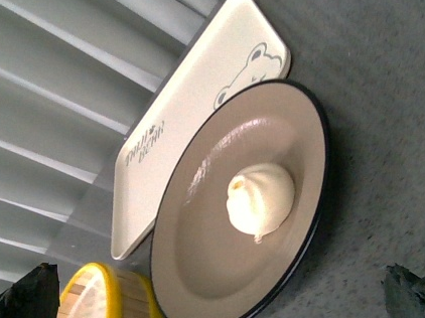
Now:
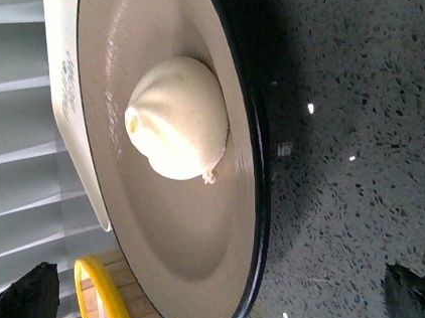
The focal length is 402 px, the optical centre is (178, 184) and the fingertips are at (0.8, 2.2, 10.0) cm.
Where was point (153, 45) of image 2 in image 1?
[257, 153]
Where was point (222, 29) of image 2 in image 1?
[323, 162]
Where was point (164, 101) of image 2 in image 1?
[265, 182]
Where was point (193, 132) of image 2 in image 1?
[271, 207]
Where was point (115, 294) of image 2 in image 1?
[118, 298]
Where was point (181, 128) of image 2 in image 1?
[267, 201]
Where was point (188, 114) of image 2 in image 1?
[275, 195]
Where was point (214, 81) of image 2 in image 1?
[293, 187]
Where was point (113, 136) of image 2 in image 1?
[189, 190]
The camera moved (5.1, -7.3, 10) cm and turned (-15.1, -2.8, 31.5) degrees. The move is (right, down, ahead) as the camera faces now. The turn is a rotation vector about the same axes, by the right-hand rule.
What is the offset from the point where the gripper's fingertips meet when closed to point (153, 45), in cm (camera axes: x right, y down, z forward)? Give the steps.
In image 1: (257, 153)
Lens distortion: small
Corrected for the turn = (257, 153) rotated by (15.1, 2.8, -31.5) degrees = (223, 0)
Parallax in x = 223 - 153 = 70 px
Pixels from centre = 223 - 178 = 45 px
Depth = (focal length · move right - pixels from centre · move ahead) / parallax = (402 · 5.1 - 45 · 10) / 70 = (2050.2 - 450) / 70 = 1600.2 / 70 = 22.9 cm
Right of the camera = (x - centre x) · depth / focal length = (153 - 178) · 22.9 / 402 = -1.4 cm
Down from the camera = (y - centre y) · depth / focal length = (45 - 184) · 22.9 / 402 = -7.9 cm
From the fingertips = (right, down, depth) - fingertips = (-1.4, -7.9, 22.9) - (0.8, 2.2, 10.0) = (-2.2, -10.1, 12.9) cm
Is that point where the fingertips would close? no
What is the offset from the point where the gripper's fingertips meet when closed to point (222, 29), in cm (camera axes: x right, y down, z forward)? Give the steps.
In image 1: (323, 162)
Lens distortion: small
Corrected for the turn = (323, 162) rotated by (15.1, 2.8, -31.5) degrees = (290, -32)
Parallax in x = 290 - 222 = 68 px
Pixels from centre = 290 - 178 = 112 px
Depth = (focal length · move right - pixels from centre · move ahead) / parallax = (402 · 5.1 - 112 · 10) / 68 = (2050.2 - 1120) / 68 = 930.2 / 68 = 13.7 cm
Right of the camera = (x - centre x) · depth / focal length = (222 - 178) · 13.7 / 402 = 1.5 cm
Down from the camera = (y - centre y) · depth / focal length = (29 - 184) · 13.7 / 402 = -5.3 cm
From the fingertips = (right, down, depth) - fingertips = (1.5, -5.3, 13.7) - (0.8, 2.2, 10.0) = (0.7, -7.5, 3.7) cm
Is that point where the fingertips would close? no
